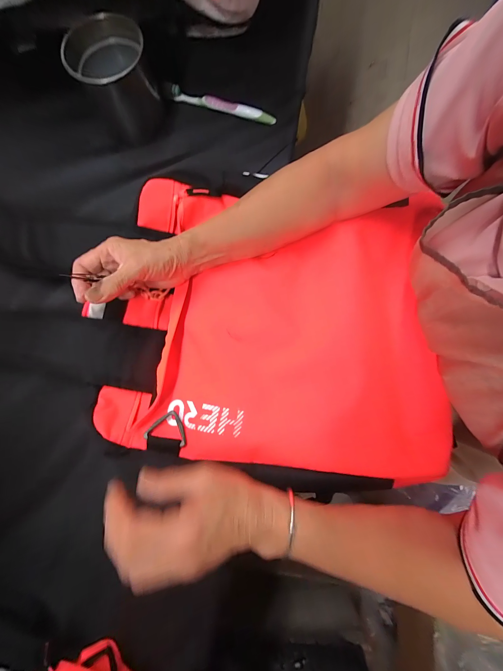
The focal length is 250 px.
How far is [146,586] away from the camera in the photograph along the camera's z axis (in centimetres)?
19.8

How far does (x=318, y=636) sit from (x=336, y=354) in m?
0.69

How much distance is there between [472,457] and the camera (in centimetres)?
35.7

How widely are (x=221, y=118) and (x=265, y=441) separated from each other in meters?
0.49

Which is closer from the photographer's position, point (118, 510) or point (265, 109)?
point (118, 510)

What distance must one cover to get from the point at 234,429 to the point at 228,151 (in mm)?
411

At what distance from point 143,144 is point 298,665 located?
3.347 ft

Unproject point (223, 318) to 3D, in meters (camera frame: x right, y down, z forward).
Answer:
(-0.038, -0.023, 0.339)

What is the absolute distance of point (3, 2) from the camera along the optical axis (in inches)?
12.88

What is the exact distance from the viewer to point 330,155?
0.29 meters

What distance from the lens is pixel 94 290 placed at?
0.26 m

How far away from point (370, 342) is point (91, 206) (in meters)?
0.46

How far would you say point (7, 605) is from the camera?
29.9 cm

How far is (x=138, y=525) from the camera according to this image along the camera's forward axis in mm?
194

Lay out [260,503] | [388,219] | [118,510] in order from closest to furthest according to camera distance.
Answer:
1. [118,510]
2. [260,503]
3. [388,219]

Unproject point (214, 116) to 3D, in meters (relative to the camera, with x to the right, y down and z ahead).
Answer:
(-0.059, -0.352, 0.409)

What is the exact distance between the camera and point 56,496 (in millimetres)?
326

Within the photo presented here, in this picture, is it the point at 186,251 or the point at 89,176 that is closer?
the point at 186,251

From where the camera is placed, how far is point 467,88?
0.637ft

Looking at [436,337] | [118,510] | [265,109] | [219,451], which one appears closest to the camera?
[118,510]

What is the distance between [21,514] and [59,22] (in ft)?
2.28

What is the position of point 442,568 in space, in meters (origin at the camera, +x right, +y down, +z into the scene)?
(0.160, 0.196, 0.213)

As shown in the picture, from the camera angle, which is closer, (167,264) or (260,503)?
(260,503)
